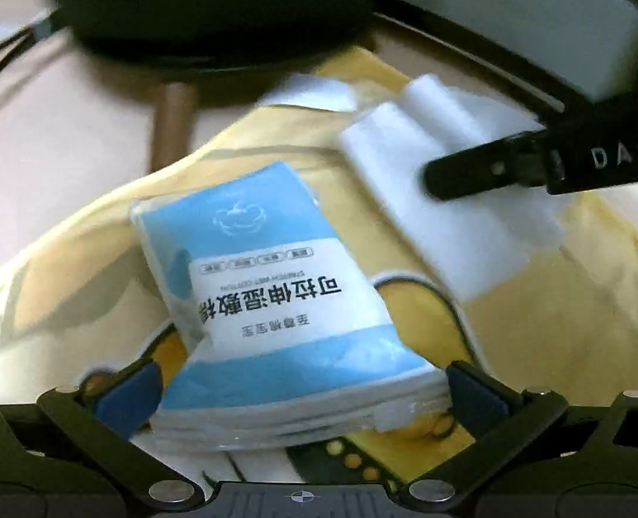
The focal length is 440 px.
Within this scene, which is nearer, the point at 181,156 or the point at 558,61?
the point at 181,156

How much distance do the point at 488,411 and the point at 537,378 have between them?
111 mm

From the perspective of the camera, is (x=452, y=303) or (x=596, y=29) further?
(x=596, y=29)

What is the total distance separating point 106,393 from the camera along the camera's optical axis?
0.313ft

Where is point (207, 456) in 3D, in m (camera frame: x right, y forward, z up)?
(-0.042, 0.154, -0.076)

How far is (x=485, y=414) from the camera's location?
0.103 meters

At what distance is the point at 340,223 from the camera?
0.226m

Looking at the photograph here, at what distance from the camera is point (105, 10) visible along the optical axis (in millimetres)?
163

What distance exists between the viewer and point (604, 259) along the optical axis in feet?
0.794

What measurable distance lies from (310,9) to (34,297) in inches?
7.49

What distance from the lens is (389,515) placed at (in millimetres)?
56

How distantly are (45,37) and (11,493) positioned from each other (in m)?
0.315

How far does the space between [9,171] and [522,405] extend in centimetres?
28.5

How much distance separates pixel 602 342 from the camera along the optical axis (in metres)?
0.208

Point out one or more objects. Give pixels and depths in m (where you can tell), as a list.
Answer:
- blue-and-white wipes pack (283, 292)
- yellow towel (596, 315): 0.217 m

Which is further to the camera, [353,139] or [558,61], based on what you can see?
[558,61]

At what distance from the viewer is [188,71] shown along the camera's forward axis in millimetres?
195

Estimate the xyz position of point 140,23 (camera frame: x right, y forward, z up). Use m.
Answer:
(-0.081, 0.170, 0.108)
